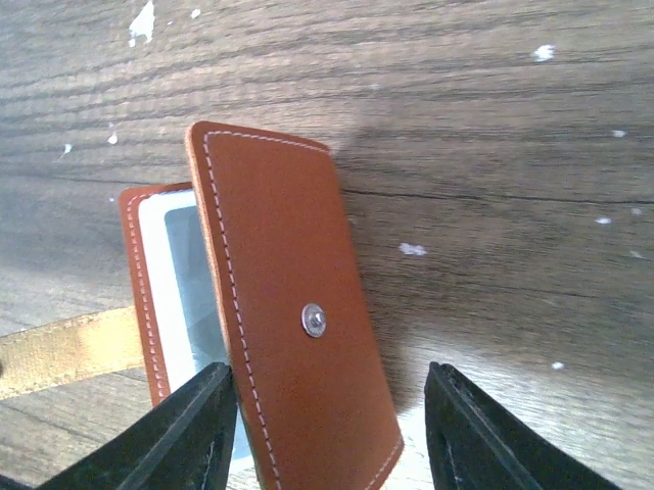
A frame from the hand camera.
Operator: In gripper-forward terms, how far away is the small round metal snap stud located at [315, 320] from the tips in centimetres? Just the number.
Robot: 2.2
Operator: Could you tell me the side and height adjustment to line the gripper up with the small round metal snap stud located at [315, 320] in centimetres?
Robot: left by 0.5, up by 0.4
